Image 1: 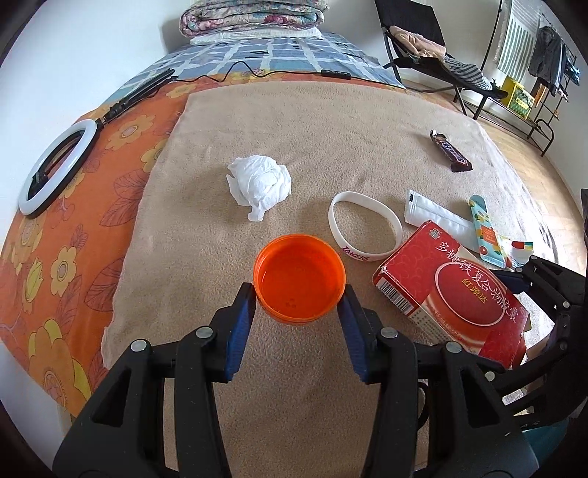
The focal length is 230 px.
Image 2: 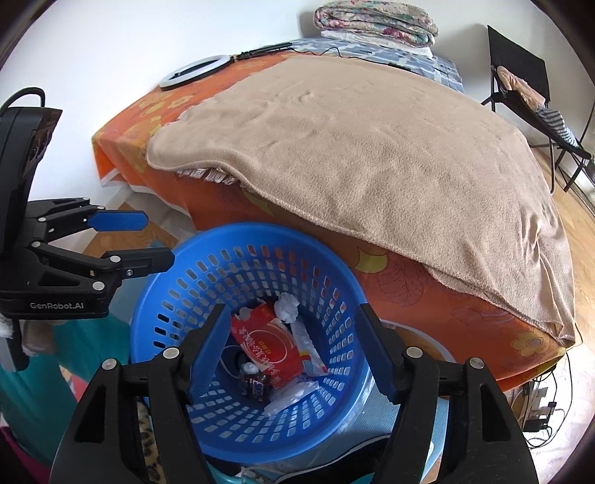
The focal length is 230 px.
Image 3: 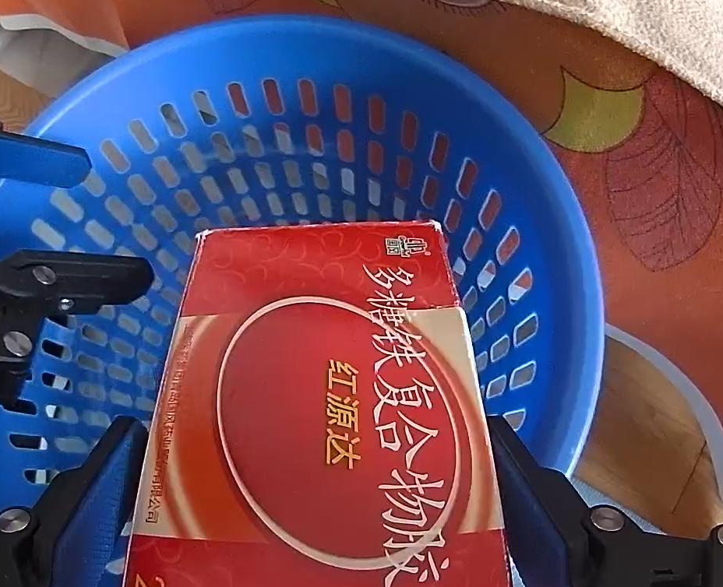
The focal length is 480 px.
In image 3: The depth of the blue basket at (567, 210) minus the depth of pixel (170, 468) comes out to 53 mm.
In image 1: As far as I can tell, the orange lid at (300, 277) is 113 mm from the camera.
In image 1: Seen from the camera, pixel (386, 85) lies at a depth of 428 mm.
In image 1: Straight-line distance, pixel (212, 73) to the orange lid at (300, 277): 610 mm.
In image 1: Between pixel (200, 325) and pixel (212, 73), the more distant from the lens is pixel (212, 73).
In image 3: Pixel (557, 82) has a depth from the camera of 140 mm.
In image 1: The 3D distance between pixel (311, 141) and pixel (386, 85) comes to 364 mm.
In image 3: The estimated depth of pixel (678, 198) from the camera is 143 mm.
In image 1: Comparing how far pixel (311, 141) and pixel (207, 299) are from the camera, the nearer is pixel (207, 299).
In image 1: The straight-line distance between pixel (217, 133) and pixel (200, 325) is 220 mm.
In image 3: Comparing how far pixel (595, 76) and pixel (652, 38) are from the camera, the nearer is pixel (652, 38).
